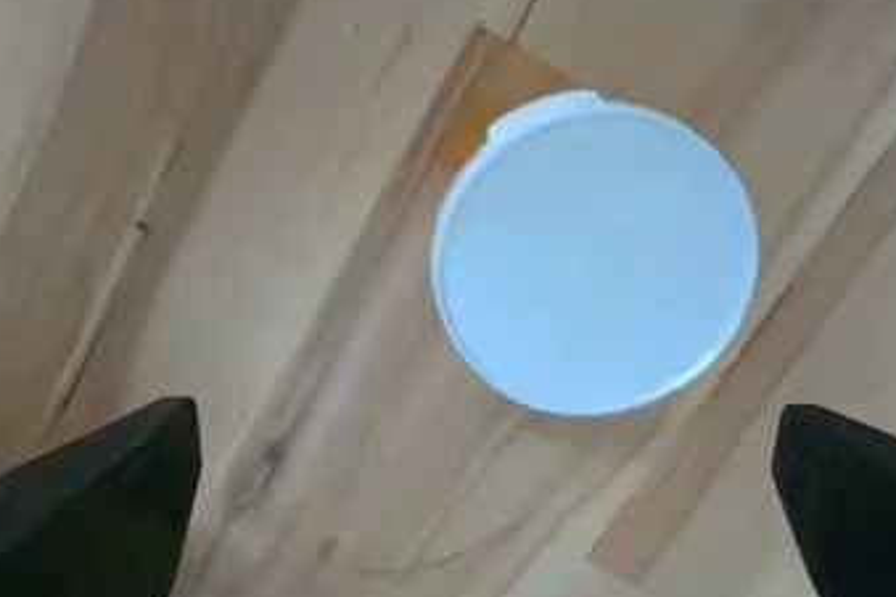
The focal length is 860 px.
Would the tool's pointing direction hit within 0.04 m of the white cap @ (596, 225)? yes
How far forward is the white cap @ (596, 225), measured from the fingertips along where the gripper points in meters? ~0.016 m
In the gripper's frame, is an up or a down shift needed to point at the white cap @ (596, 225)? up
